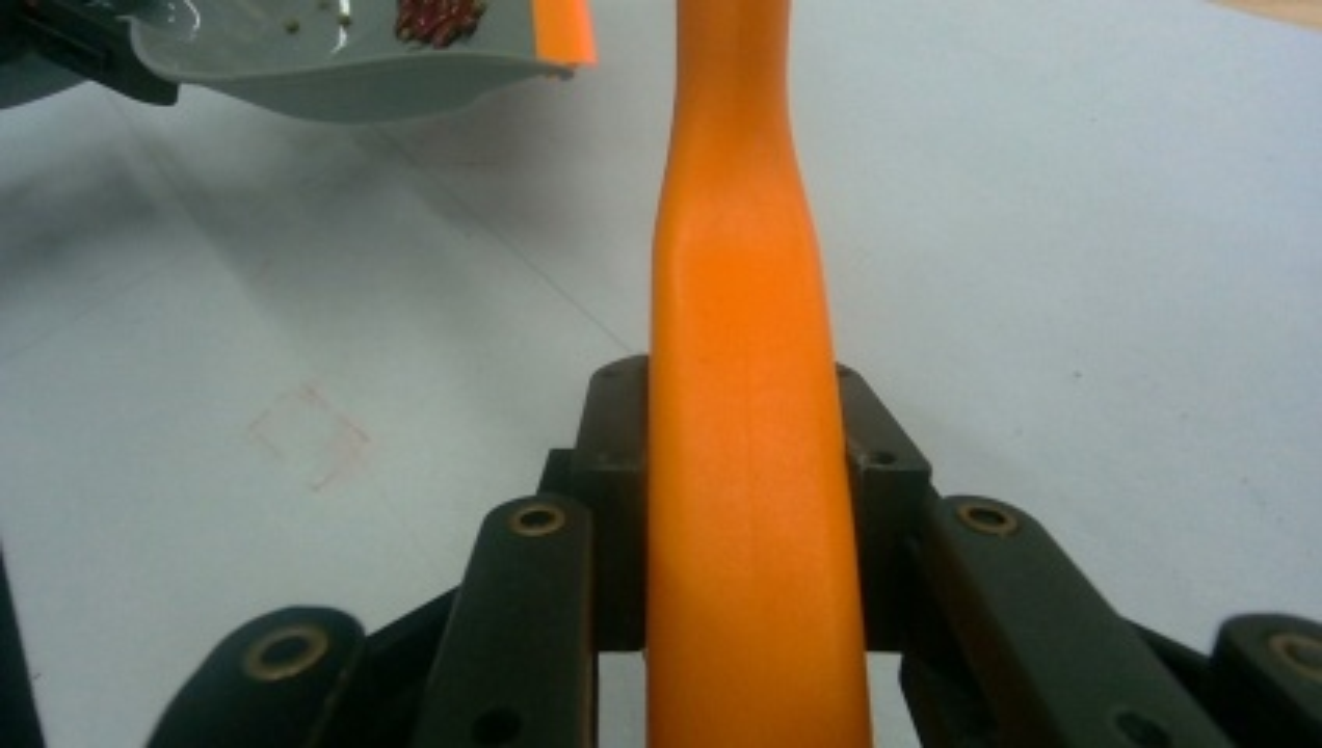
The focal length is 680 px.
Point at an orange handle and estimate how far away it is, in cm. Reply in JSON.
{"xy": [756, 615], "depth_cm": 7.0}
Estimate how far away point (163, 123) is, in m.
0.362
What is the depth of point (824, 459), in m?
0.077
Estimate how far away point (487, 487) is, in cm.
21.3
